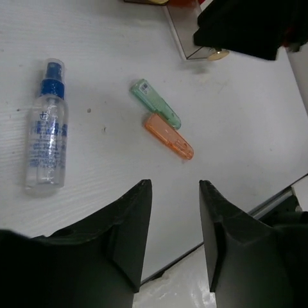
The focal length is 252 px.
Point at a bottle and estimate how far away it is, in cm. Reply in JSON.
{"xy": [47, 138], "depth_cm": 23.4}
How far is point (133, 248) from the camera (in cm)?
10.5
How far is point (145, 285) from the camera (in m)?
0.290
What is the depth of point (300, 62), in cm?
64.9
